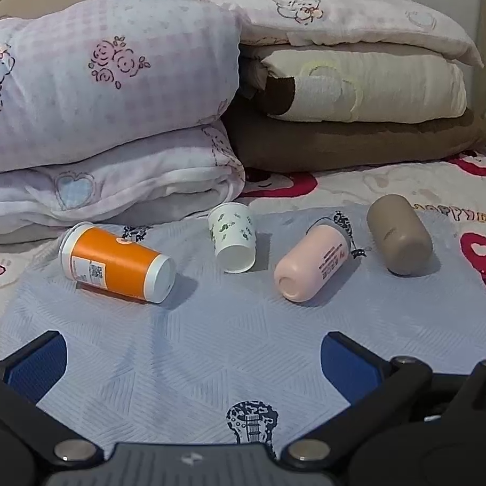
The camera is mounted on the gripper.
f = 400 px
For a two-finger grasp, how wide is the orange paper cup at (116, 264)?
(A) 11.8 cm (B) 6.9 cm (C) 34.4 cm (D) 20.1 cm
(B) 6.9 cm
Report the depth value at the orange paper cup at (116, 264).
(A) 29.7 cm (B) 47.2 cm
(B) 47.2 cm
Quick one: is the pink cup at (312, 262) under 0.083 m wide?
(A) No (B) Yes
(B) Yes
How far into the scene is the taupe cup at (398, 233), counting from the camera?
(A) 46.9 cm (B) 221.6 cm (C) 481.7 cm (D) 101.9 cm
(A) 46.9 cm
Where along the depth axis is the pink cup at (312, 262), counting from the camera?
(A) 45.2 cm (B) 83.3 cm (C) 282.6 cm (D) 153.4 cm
(A) 45.2 cm
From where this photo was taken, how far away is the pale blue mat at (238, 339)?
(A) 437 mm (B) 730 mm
(A) 437 mm
